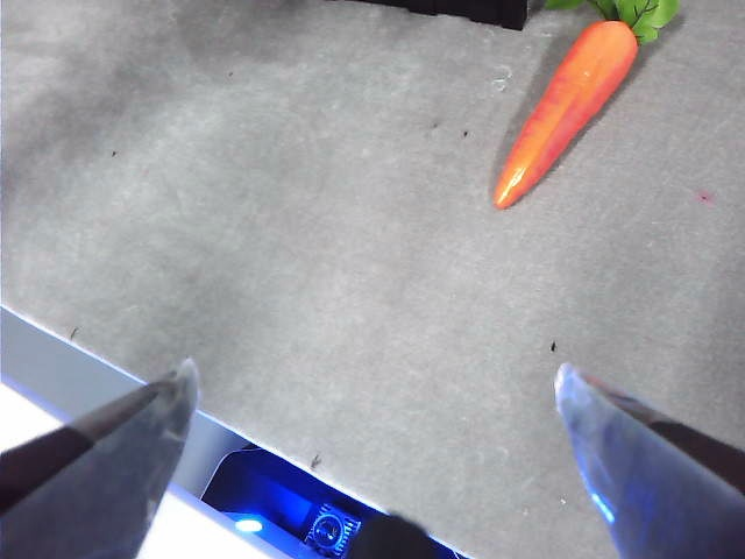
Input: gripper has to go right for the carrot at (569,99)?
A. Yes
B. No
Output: A. Yes
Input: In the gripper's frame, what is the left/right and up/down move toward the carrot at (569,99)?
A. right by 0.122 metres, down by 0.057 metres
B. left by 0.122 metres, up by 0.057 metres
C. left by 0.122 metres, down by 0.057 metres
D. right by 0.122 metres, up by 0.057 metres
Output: D. right by 0.122 metres, up by 0.057 metres
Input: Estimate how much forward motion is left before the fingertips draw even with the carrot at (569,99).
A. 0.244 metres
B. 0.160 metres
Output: A. 0.244 metres
